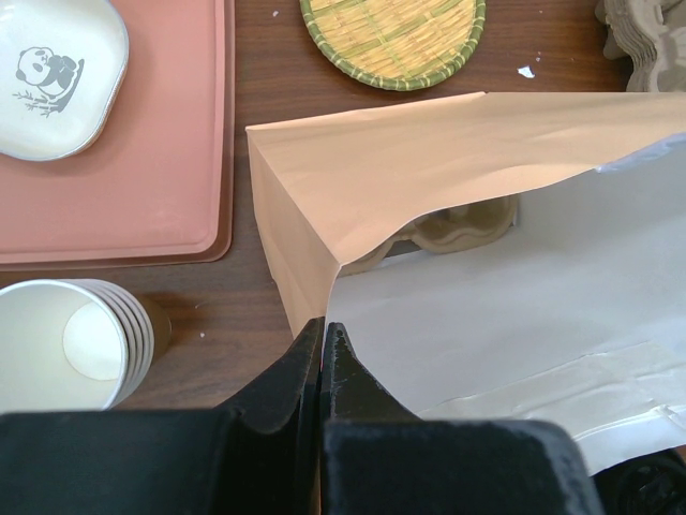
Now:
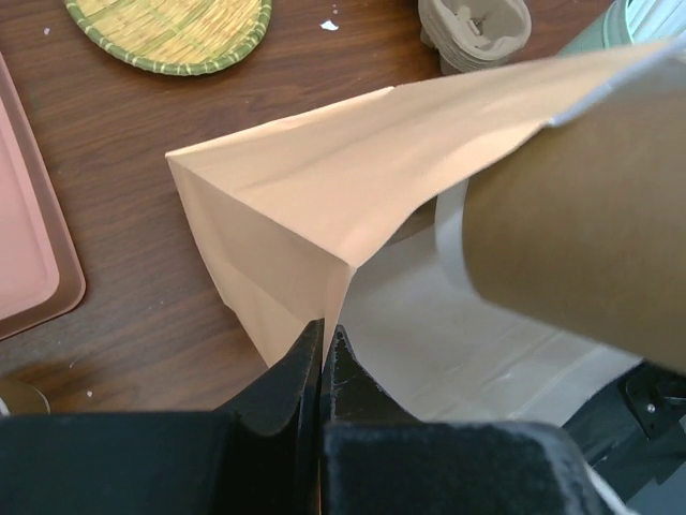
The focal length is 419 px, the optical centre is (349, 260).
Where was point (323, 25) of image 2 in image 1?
[520, 70]
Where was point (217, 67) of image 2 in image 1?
[407, 87]
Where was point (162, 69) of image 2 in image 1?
[358, 76]
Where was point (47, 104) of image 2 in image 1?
[253, 78]
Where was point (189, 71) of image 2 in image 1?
[381, 84]
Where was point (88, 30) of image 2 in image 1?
[310, 24]
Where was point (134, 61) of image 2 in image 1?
[337, 63]
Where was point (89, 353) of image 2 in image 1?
[213, 301]
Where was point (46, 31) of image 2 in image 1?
[275, 13]
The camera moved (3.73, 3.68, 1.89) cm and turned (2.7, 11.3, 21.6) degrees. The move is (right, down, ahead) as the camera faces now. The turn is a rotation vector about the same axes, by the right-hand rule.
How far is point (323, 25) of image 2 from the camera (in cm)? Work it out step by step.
In image 1: (520, 70)
Lens distortion: small
Corrected for the turn = (520, 70) rotated by (-2.7, -11.3, -21.6) degrees = (357, 69)
Shift in y = 69 - 25 = 44 px
Pixels from centre = 69 - 260 = -191 px
Depth = (focal length · move down - pixels from centre · move ahead) / shift = (419 · 3.68 - (-191) · 1.89) / 44 = (1541.92 - (-360.99)) / 44 = 1902.91 / 44 = 43.2 cm
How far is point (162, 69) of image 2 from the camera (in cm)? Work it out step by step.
In image 1: (358, 76)
Lens distortion: small
Corrected for the turn = (358, 76) rotated by (-2.7, -11.3, -21.6) degrees = (211, 119)
Shift in y = 119 - 69 = 50 px
Pixels from centre = 119 - 260 = -141 px
Depth = (focal length · move down - pixels from centre · move ahead) / shift = (419 · 3.68 - (-141) · 1.89) / 50 = (1541.92 - (-266.49)) / 50 = 1808.41 / 50 = 36.2 cm
